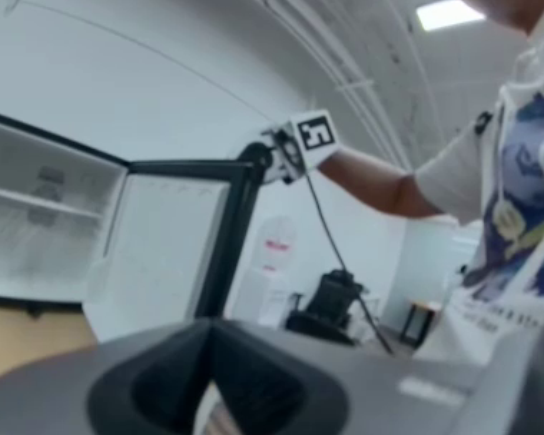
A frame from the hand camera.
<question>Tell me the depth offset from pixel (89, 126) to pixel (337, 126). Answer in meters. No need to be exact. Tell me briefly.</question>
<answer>1.8m more distance.</answer>
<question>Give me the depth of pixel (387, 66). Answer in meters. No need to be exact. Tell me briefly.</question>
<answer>About 2.4m.</answer>
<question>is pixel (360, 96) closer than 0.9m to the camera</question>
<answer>no</answer>
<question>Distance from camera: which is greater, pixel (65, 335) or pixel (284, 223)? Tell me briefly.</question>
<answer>That would be pixel (284, 223).</answer>
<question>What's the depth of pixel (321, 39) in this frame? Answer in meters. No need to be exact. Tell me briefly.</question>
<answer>Looks like 1.6m.</answer>
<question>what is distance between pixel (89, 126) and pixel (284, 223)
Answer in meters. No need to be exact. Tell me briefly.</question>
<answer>I get 1.6m.</answer>
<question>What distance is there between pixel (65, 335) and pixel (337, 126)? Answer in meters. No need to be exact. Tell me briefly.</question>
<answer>About 3.0m apart.</answer>
